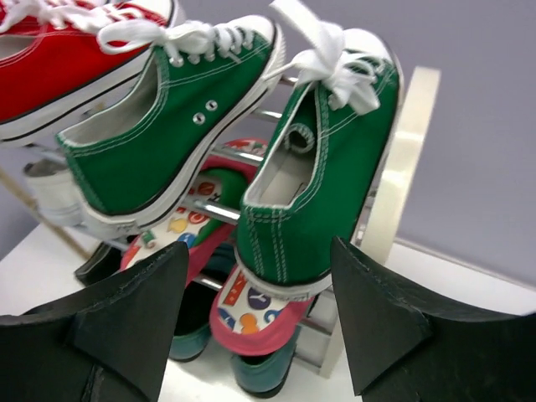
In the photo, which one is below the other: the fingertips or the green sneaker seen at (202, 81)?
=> the fingertips
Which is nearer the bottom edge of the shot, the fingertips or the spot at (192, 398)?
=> the spot at (192, 398)
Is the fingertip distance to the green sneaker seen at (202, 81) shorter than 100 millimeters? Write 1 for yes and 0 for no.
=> 0
